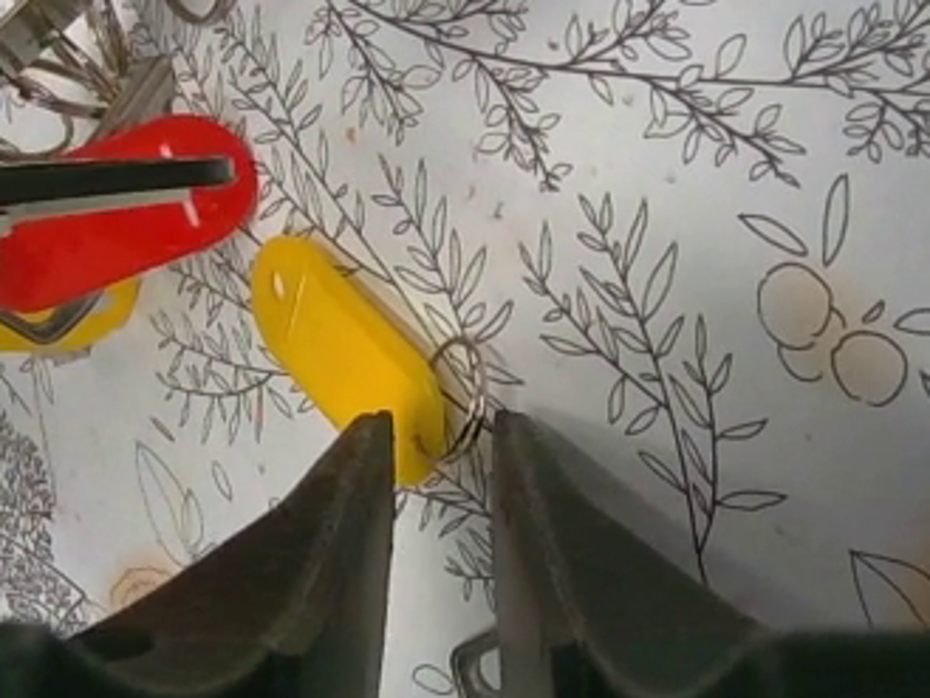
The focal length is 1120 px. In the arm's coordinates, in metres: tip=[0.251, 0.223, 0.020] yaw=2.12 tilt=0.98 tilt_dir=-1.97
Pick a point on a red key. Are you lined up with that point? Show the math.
Red key: pixel (43, 267)
Where the gripper would land if lowered straight down: (486, 424)
Offset right in the picture: about -0.065 m
Offset up in the picture: about 0.020 m
Picture right, in the arm's axes = (cos(yaw), sin(yaw)) = (cos(2.12), sin(2.12)) = (-0.522, 0.853)
Picture up, in the arm's axes = (-sin(yaw), cos(yaw)) = (-0.853, -0.522)
Move = offset right * picture right + offset up * picture up = -0.065 * (-0.522, 0.853) + 0.020 * (-0.853, -0.522) = (0.017, -0.066) m
Goal = tip + move = (0.251, 0.223) + (0.017, -0.066) = (0.268, 0.157) m
Distance to move = sqrt(0.017^2 + (-0.066)^2) = 0.068 m
Lined up (within 0.02 m)? 0.068 >= 0.02, so no
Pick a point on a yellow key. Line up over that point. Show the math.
Yellow key: pixel (351, 360)
Where the gripper would land if lowered straight down: (486, 424)
Offset right in the picture: about -0.021 m
Offset up in the picture: about 0.007 m
Picture right, in the arm's axes = (cos(yaw), sin(yaw)) = (cos(2.12), sin(2.12)) = (-0.522, 0.853)
Picture up, in the arm's axes = (-sin(yaw), cos(yaw)) = (-0.853, -0.522)
Move = offset right * picture right + offset up * picture up = -0.021 * (-0.522, 0.853) + 0.007 * (-0.853, -0.522) = (0.005, -0.022) m
Goal = tip + move = (0.251, 0.223) + (0.005, -0.022) = (0.256, 0.201) m
Distance to move = sqrt(0.005^2 + (-0.022)^2) = 0.023 m
Lined up before the move (within 0.02 m)? 0.023 >= 0.02, so no
